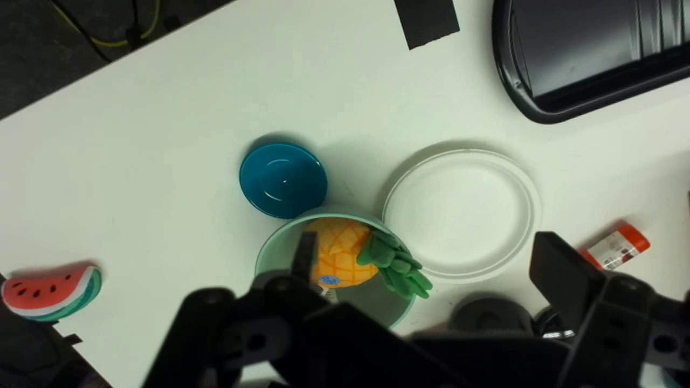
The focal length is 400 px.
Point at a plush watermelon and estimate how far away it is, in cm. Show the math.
Pixel: (52, 290)
Opposite edges: (49, 275), (58, 320)
Size in the image = sqrt((58 - 49)**2 + (320 - 275)**2) = 46 px
Physical size ~ 6.1 cm
Depth = focal length * physical size / size in the image = 400 * 6.1 / 46 = 53.0 cm
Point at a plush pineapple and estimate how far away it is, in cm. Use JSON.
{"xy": [345, 250], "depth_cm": 39.0}
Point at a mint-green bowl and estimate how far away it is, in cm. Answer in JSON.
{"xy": [371, 304], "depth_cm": 47.0}
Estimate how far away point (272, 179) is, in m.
0.450
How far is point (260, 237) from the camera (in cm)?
49.4
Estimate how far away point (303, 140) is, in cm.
43.3
